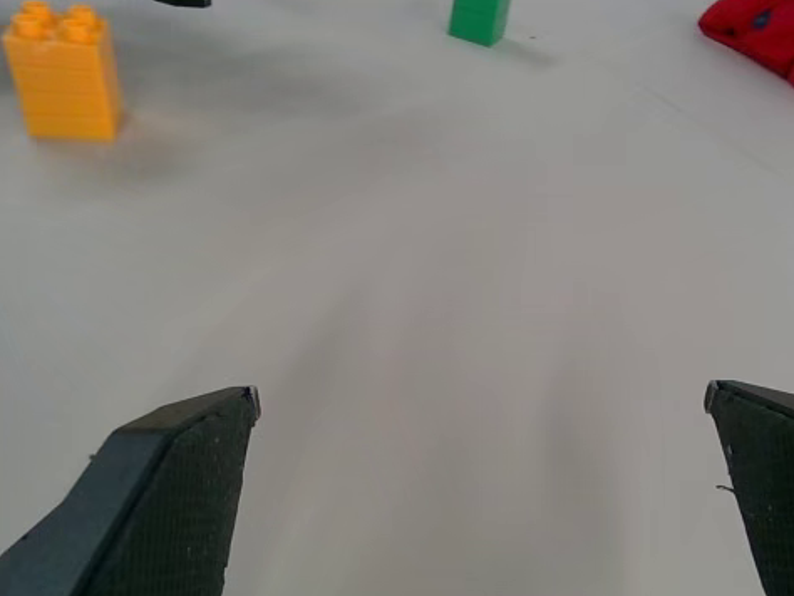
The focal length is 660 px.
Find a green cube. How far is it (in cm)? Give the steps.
Location: (474, 17)
Edge pixels: (455, 2), (508, 11)
Size in pixels = sqrt((508 - 455)**2 + (11 - 2)**2) = 54 px
Real size ~ 3.5 cm
Distance = focal length * real size / size in pixels = 660 * 3.5 / 54 = 42.8 cm
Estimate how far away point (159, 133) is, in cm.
27.3
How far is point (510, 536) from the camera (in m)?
0.16
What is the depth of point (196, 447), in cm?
7.9
